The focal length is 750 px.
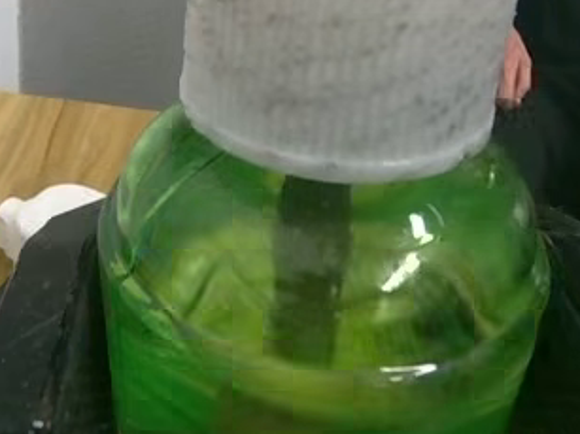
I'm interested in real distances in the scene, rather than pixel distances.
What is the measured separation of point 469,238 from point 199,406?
0.092 ft

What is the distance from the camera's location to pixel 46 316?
0.066 m

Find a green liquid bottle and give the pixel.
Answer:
(318, 368)

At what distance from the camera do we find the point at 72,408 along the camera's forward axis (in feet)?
0.203

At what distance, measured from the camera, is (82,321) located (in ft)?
0.216

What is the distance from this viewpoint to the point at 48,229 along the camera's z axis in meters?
0.078

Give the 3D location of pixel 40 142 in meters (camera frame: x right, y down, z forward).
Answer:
(-0.179, -0.053, 0.517)

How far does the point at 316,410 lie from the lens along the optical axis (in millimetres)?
65

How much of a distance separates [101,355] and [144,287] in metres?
0.010

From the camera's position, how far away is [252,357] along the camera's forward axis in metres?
0.064

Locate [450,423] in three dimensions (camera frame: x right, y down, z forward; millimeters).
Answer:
(14, 18, 69)

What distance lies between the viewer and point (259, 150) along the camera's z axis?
0.059 metres

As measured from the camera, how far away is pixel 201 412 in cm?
6.8

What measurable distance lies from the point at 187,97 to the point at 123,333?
2.2cm
